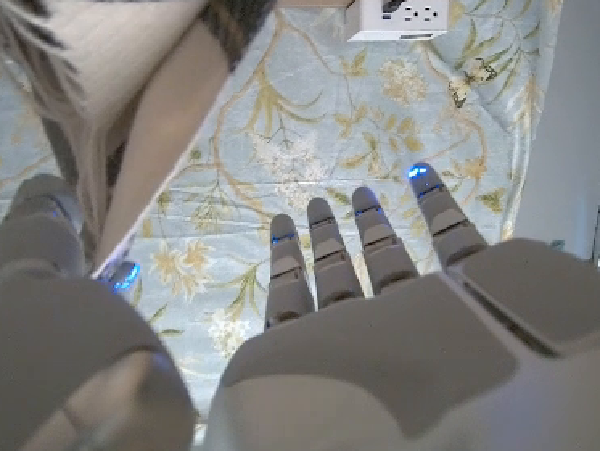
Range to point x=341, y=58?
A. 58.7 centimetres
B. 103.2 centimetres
A
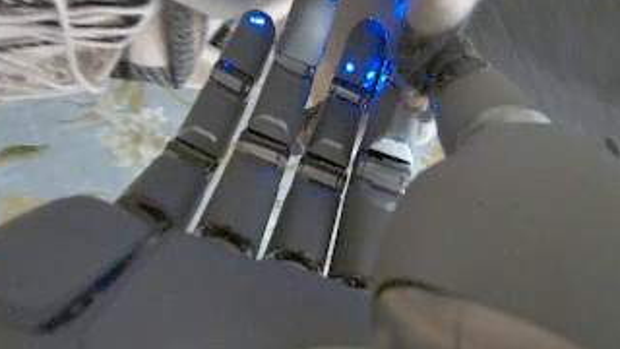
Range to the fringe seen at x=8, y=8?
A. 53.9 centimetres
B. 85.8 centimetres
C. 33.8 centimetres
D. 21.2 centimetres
D
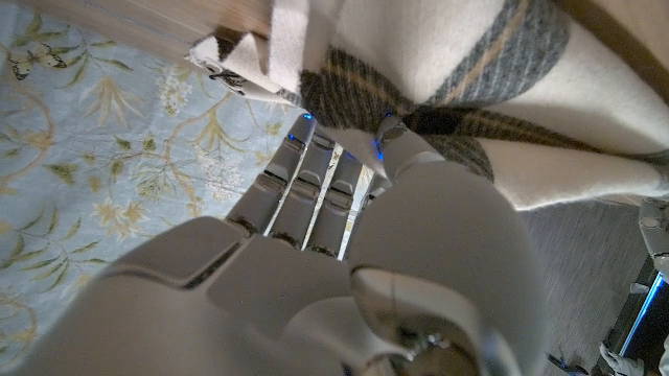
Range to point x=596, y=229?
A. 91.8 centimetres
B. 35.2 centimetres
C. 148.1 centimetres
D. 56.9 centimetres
C
